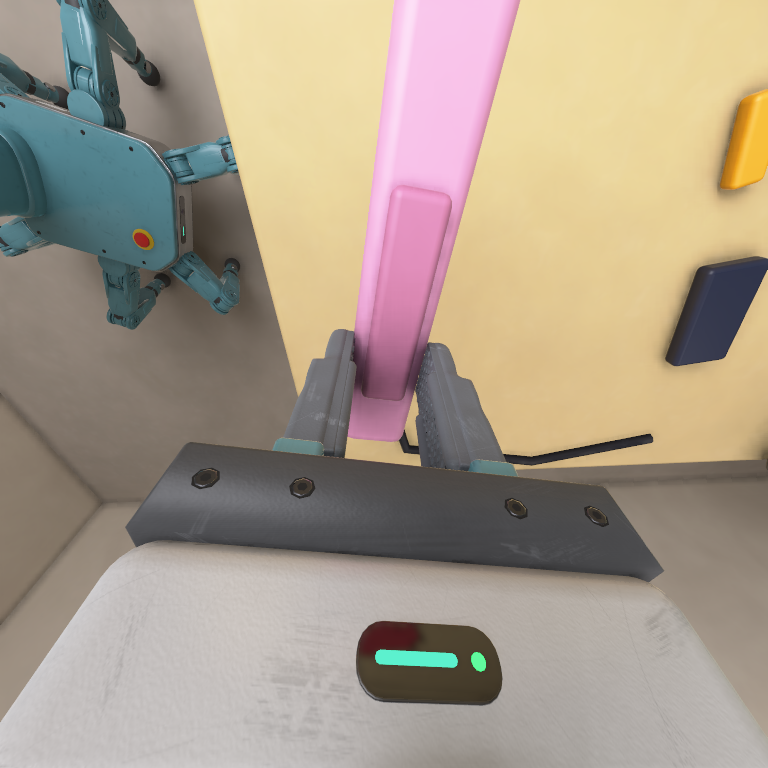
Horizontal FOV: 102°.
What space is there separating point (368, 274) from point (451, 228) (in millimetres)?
35

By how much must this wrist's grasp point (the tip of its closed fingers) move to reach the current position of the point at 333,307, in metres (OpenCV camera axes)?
(-0.059, -0.076, 0.203)

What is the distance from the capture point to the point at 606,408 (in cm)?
44.3

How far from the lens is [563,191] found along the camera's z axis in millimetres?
293

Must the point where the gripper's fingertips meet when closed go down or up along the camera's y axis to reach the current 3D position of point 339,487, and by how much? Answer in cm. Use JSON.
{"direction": "down", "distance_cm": 3.1}

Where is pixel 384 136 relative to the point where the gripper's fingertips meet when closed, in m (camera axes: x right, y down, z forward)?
(-0.001, -0.068, -0.053)

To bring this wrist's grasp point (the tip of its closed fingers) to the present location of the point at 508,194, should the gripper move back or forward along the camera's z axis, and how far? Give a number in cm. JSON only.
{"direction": "forward", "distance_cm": 14.1}

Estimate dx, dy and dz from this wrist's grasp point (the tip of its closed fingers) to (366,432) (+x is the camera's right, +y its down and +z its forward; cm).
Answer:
(-1.1, 3.8, 1.7)

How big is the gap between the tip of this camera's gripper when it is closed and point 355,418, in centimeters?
3.5

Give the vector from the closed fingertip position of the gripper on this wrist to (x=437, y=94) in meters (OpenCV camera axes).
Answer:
(0.015, -0.075, -0.060)

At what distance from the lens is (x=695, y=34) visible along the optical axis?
23.6cm

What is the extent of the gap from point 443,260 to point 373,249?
2.7cm

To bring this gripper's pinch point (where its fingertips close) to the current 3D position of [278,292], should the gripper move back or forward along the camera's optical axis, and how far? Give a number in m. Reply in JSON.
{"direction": "forward", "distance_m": 0.192}

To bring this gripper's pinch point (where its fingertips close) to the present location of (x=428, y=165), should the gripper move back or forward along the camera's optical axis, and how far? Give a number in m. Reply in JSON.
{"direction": "back", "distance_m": 0.050}

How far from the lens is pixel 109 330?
117.8 centimetres

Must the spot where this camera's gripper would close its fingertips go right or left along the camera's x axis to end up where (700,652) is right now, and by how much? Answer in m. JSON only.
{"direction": "right", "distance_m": 0.046}

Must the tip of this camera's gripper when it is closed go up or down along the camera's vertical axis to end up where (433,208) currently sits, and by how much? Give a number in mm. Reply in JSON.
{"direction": "up", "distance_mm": 48}

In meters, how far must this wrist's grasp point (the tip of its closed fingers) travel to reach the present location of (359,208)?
0.22

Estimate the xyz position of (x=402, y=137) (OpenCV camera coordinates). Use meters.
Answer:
(0.006, -0.078, 0.098)

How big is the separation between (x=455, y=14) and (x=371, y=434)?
6.16 inches
